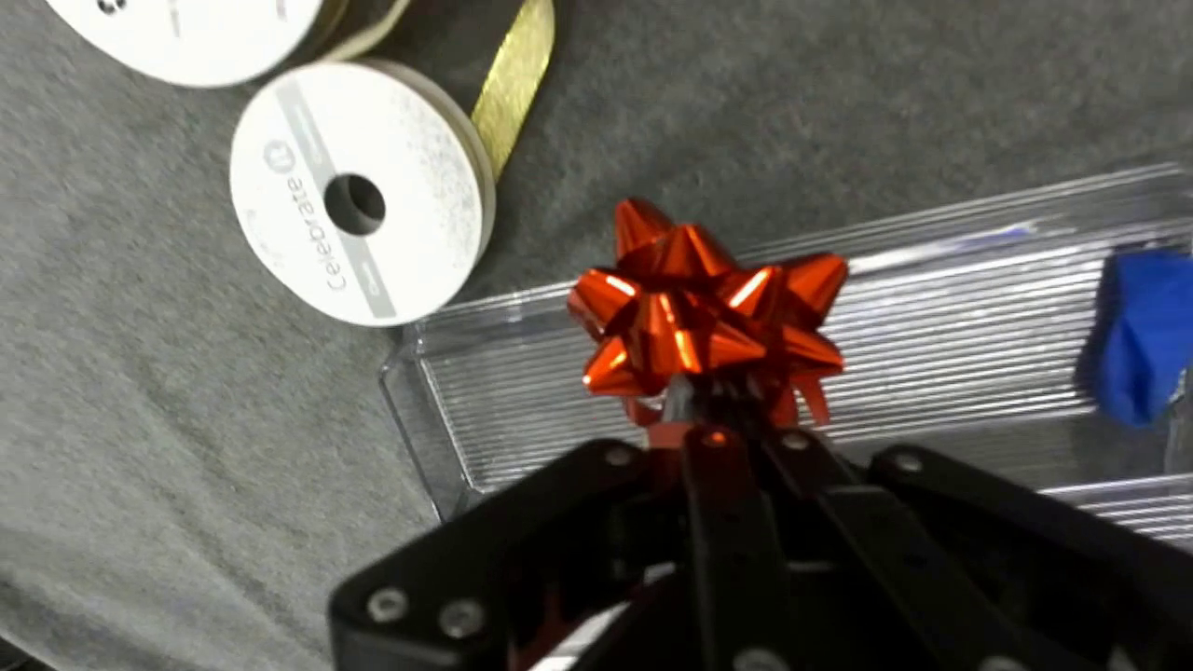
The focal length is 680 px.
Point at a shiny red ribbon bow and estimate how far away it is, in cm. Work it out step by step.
Location: (681, 313)
Edge pixels: (571, 292), (841, 369)
Apparent size = √((841 − 571)² + (369 − 292)²) = 281 px
True size ≈ 6.5 cm
Depth = focal length × true size / apparent size = 680 × 6.5 / 281 = 15.7 cm
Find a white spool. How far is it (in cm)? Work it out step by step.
Location: (341, 119)
Edge pixels: (362, 61), (362, 324)
Apparent size = 324 − 61 = 263 px
True size ≈ 8.4 cm
Depth = focal length × true size / apparent size = 680 × 8.4 / 263 = 21.7 cm
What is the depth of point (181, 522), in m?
0.32
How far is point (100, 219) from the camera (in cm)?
25.1
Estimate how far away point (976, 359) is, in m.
0.23
